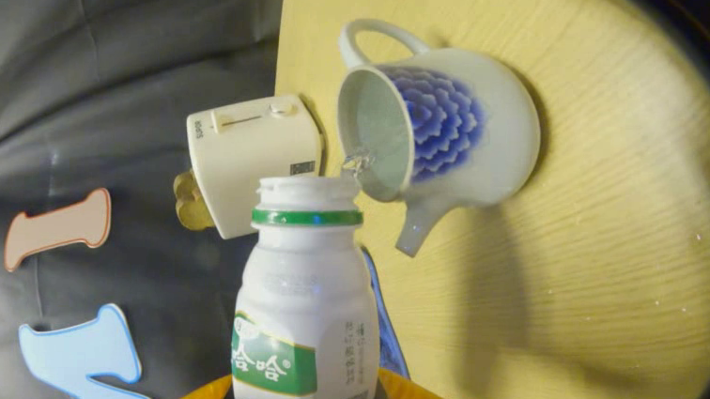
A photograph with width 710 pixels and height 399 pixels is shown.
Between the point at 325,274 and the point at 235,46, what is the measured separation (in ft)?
2.278

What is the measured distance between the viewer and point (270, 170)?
351mm

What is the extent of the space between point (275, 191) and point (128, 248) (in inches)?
19.50

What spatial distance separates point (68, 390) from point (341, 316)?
25.43 inches

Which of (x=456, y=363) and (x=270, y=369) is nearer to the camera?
(x=270, y=369)

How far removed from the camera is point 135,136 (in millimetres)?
522

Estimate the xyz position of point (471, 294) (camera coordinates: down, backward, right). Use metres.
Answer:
(0.073, -0.196, 0.087)

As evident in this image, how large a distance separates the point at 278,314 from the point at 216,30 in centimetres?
68.6

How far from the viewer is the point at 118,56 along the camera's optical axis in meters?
0.429

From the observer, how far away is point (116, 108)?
1.641 ft

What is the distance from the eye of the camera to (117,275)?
0.388 metres

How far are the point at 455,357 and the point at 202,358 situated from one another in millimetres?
412

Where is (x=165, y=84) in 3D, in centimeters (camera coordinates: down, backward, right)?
(-32.0, -53.6, -40.0)

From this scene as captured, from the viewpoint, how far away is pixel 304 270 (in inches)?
3.30

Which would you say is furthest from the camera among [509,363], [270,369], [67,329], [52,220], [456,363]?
[52,220]

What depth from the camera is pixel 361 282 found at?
9.4cm

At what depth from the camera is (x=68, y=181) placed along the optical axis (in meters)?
0.438

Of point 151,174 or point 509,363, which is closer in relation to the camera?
point 509,363

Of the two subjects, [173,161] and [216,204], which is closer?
[216,204]

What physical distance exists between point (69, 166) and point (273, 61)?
0.562 m

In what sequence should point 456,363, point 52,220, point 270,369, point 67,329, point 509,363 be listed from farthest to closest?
1. point 52,220
2. point 67,329
3. point 456,363
4. point 509,363
5. point 270,369

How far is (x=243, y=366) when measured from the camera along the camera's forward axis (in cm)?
8.0

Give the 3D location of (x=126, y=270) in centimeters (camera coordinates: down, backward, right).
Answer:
(12.9, -39.7, -39.4)
